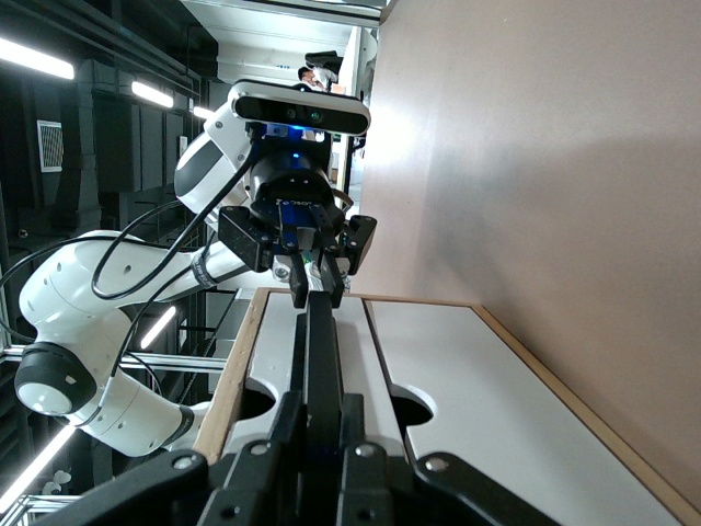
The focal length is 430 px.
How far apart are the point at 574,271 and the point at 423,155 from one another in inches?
16.32

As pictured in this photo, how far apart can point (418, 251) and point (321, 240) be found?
0.32m

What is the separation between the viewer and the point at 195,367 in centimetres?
144.2

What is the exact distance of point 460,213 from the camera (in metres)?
0.46

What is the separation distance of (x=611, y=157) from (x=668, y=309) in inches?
3.65

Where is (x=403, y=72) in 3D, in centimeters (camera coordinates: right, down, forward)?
(9.8, -37.6, 82.7)

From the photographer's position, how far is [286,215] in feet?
1.08

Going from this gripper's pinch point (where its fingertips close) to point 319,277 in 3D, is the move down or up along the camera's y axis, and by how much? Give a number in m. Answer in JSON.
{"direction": "up", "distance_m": 0.050}

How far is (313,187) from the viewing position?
0.35m

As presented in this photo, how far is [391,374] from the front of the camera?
0.781 feet

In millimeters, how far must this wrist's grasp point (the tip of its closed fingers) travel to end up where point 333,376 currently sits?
16

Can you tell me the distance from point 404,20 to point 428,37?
248mm

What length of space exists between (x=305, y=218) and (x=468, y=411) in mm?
188

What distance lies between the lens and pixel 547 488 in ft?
0.54

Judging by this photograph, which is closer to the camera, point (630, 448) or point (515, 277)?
point (630, 448)

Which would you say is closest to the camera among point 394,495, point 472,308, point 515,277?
point 394,495

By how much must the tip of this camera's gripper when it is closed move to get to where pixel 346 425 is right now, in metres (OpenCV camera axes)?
(0.009, -0.009, -0.029)

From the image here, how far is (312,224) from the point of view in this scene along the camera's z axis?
12.85 inches

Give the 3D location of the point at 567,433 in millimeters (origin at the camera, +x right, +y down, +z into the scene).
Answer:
(102, 81, 201)

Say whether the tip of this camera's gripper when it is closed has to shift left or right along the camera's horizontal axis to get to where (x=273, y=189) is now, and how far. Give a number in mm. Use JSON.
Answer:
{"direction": "left", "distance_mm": 54}

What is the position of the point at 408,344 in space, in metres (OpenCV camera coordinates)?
(0.036, 0.052, 0.278)

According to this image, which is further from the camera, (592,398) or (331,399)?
(592,398)

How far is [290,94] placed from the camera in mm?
319

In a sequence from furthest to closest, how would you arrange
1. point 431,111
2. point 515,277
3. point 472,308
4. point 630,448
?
point 431,111 > point 472,308 > point 515,277 > point 630,448

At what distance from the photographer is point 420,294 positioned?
23.29 inches

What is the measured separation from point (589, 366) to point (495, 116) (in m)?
0.25

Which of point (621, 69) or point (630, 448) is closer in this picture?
point (630, 448)
